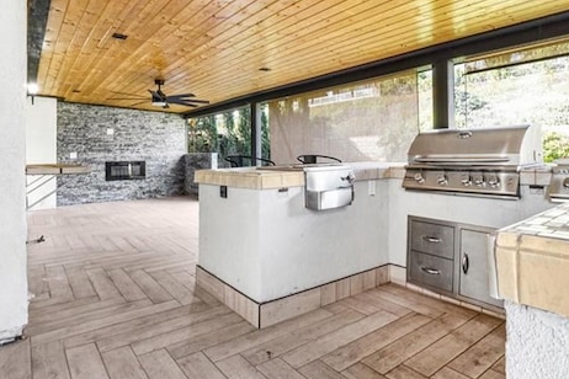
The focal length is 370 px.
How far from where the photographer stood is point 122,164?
360 inches

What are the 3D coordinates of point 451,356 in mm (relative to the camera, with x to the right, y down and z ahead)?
(902, 900, 2018)

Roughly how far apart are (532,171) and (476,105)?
65.7 inches

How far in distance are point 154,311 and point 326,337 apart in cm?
122

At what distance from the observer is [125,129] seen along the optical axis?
9162 mm

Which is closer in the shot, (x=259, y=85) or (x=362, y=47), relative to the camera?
(x=362, y=47)

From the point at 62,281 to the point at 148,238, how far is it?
1.69 metres

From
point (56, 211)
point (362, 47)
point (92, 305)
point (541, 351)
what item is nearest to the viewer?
point (541, 351)

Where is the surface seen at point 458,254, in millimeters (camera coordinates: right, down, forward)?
(1262, 466, 2690)

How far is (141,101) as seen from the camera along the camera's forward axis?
790 cm

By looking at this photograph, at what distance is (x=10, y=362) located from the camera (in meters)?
1.97

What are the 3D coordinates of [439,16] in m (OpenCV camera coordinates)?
(1.31, -1.47, 3.11)

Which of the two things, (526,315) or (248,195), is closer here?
(526,315)

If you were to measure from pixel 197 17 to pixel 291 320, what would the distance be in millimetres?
2623

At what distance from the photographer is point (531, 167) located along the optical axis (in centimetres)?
236

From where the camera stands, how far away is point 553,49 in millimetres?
3227

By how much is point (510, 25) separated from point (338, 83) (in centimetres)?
229

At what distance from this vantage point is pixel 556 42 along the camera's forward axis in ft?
10.4

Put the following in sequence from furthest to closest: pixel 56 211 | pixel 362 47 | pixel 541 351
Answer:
pixel 56 211 → pixel 362 47 → pixel 541 351

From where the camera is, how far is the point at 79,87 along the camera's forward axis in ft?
21.7

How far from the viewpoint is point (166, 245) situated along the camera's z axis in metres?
4.51

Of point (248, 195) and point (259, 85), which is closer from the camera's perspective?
point (248, 195)

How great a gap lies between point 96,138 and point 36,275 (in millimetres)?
6094
